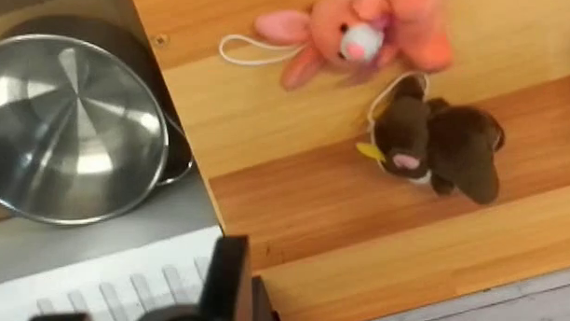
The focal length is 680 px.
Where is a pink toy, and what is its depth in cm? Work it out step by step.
Location: (366, 26)
Opposite edges: (275, 43), (443, 18)
Apparent size = sqrt((443 - 275)^2 + (43 - 18)^2) = 170 px
True size ≈ 7.9 cm
Distance from the camera = focal length * true size / apparent size = 680 * 7.9 / 170 = 31.6 cm
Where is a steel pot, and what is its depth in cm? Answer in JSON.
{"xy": [55, 124], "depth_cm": 40.3}
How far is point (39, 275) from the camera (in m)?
0.371
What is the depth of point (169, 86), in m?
0.332
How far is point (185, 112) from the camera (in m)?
0.336
